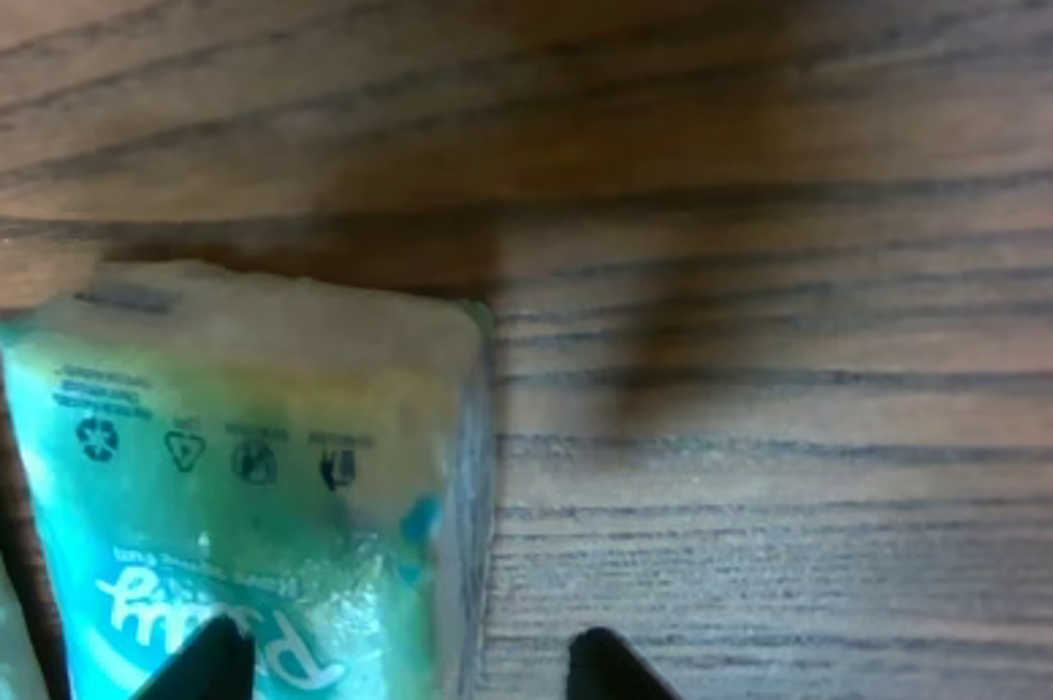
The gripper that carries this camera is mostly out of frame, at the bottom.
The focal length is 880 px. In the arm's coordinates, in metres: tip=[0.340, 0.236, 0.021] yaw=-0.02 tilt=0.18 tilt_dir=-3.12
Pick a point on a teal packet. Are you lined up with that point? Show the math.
Teal packet: pixel (253, 408)
Where the gripper would land: (432, 672)
Offset right in the image ≈ -0.018 m
Offset up in the image ≈ 0.031 m
Image right, in the arm's axes = (cos(yaw), sin(yaw)) = (cos(-0.02), sin(-0.02)) = (1.000, -0.020)
Image up, in the arm's axes = (-sin(yaw), cos(yaw)) = (0.020, 1.000)
Move = offset right × image right + offset up × image up = -0.018 × (1.000, -0.020) + 0.031 × (0.020, 1.000) = (-0.017, 0.031) m
Target = tip + move = (0.340, 0.236) + (-0.017, 0.031) = (0.323, 0.267) m
Length of the move = √((-0.017)² + 0.031²) = 0.035 m
Lined up (within 0.02 m)? 0.035 ≥ 0.02, so no
